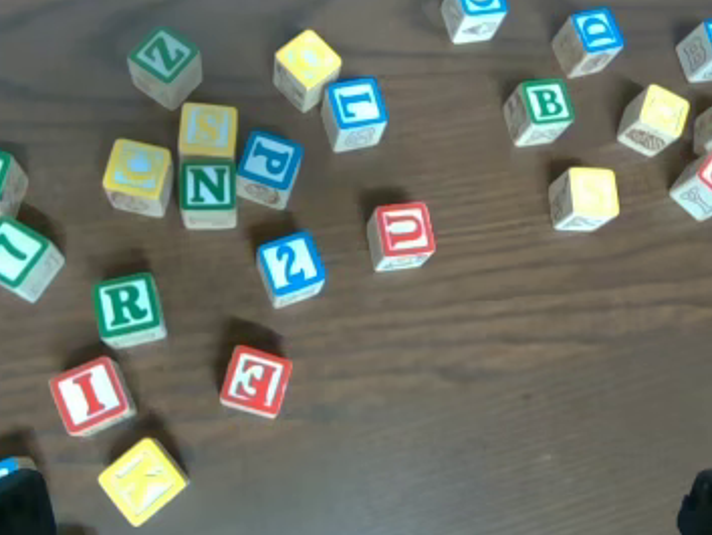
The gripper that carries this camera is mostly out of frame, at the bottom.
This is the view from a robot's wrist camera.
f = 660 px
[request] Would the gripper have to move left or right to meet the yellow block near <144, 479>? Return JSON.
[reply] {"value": "left"}
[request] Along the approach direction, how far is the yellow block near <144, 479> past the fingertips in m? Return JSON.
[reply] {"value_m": 0.166}
